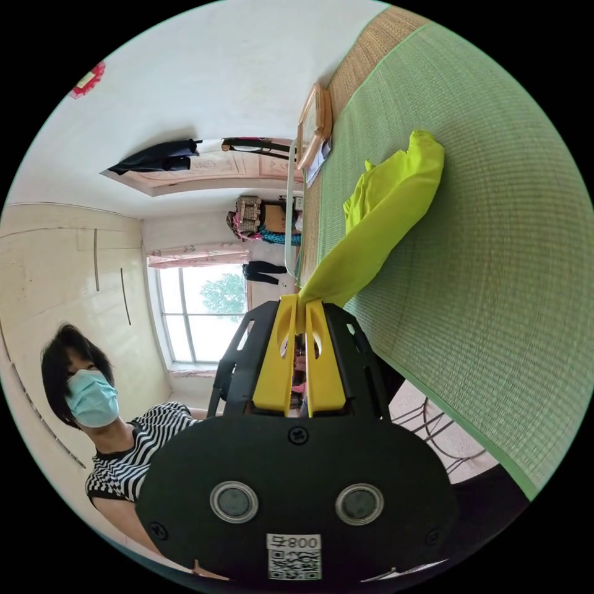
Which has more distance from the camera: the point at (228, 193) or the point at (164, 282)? point at (164, 282)
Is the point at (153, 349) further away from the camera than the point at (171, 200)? Yes.
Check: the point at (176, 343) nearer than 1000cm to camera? Yes.
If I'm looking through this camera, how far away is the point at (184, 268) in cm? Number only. 372
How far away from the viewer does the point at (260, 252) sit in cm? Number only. 374
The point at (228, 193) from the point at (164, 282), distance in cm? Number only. 286
